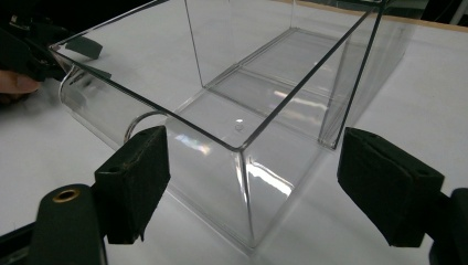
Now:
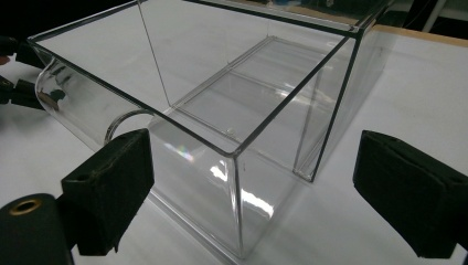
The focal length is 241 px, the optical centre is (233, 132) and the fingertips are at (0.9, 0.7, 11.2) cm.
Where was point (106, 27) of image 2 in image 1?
[145, 17]
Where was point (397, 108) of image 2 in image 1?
[416, 90]
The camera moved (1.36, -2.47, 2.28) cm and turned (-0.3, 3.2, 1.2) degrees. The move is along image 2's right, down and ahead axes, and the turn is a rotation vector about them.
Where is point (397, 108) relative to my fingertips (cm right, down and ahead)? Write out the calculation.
Match in image 1: (416, 90)
Lens distortion: small
Without the rotation = (416, 90) rotated by (0.3, -3.2, -1.2) degrees = (395, 87)
Parallax in y = 87 - 108 = -21 px
Pixels from centre = 87 - 132 = -45 px
Depth = (focal length × move down - pixels from centre × move ahead) / parallax = (241 × (-2.47) - (-45) × 2.28) / (-21) = (-595.27 - (-102.6)) / (-21) = -492.67 / (-21) = 23.5 cm
Right of the camera ≈ 16.2 cm
Down from the camera ≈ -2.3 cm
From the fingertips = (right, down, depth) - fingertips = (16.2, -2.3, 23.5) - (0.9, 0.7, 11.2) = (15.3, -3.0, 12.3) cm
Between the fingers? no
